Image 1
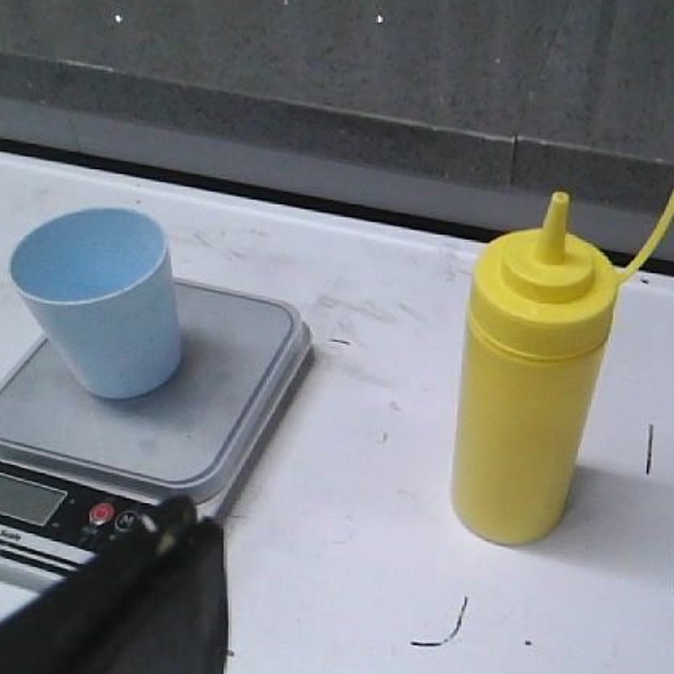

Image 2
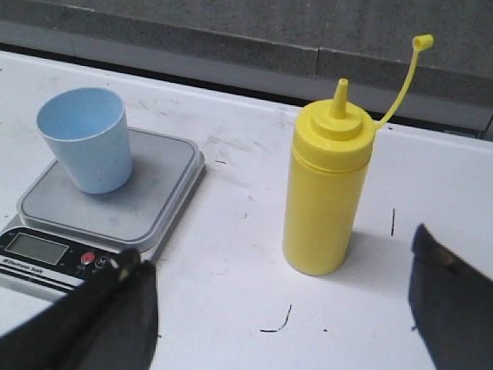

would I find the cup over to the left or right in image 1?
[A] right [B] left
[B] left

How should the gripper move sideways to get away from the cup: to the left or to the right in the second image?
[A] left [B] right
[B] right

